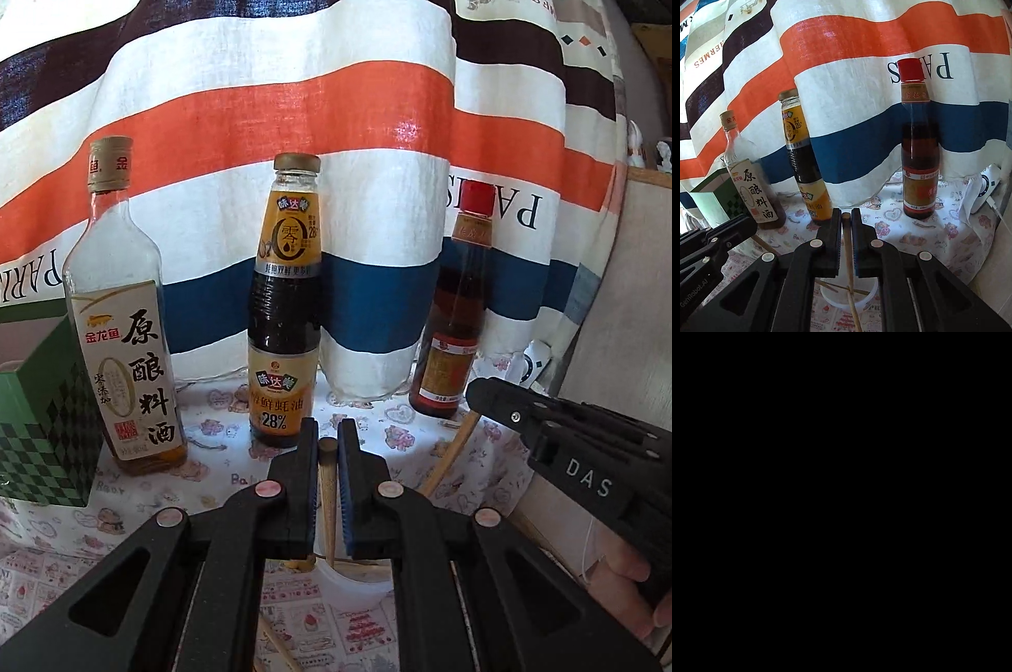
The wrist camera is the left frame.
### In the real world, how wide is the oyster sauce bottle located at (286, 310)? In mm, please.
approximately 51 millimetres

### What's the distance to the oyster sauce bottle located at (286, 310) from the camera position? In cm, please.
approximately 22.9 centimetres

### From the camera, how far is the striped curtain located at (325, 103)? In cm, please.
approximately 17.7 centimetres

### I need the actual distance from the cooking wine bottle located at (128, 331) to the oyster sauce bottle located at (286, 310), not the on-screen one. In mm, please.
approximately 113 millimetres

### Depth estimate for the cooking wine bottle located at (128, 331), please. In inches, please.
approximately 7.0 inches

